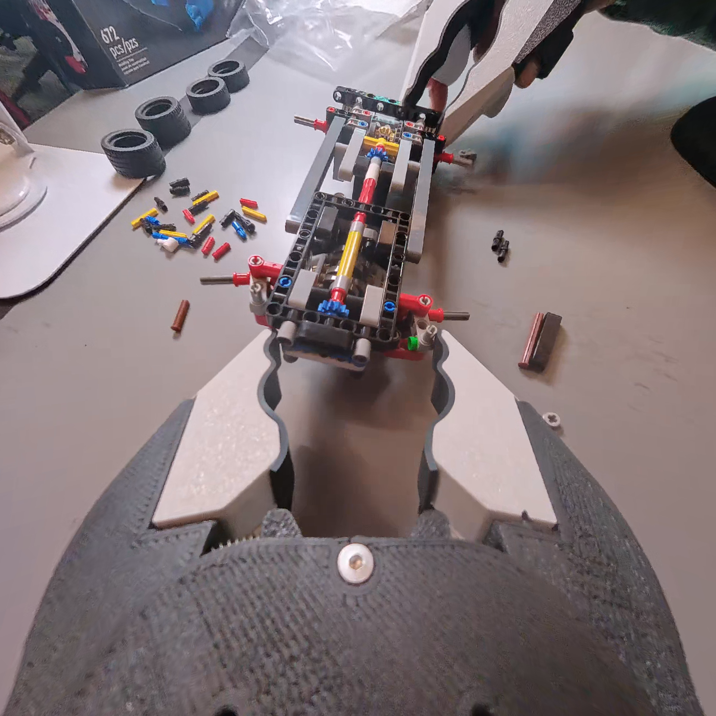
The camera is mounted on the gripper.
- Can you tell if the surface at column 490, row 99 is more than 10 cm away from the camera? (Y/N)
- Y
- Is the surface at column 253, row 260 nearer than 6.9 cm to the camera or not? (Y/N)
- N
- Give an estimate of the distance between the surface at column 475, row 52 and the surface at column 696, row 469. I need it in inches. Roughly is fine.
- They're about 13 in apart.
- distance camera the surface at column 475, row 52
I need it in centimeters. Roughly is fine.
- Looks like 24 cm.
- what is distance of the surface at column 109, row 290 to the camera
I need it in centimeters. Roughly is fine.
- Somewhere near 22 cm.
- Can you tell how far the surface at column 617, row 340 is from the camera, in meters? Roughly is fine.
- About 0.18 m from the camera.
